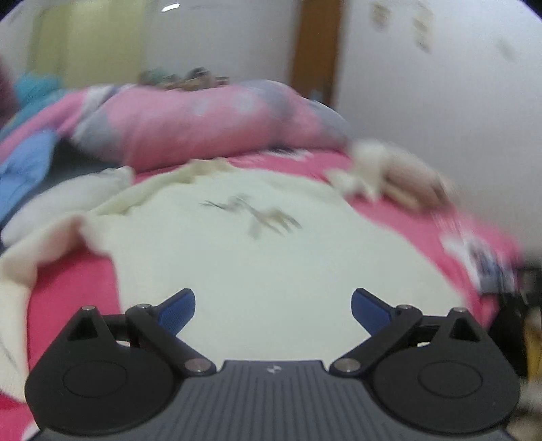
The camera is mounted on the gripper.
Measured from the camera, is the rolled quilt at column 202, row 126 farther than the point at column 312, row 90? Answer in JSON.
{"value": false}
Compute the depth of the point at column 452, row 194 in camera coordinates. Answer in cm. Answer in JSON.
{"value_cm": 56.4}
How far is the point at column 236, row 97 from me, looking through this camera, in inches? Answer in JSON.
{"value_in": 28.4}
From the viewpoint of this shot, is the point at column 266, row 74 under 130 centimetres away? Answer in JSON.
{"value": false}
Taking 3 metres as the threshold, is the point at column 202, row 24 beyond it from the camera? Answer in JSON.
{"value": false}
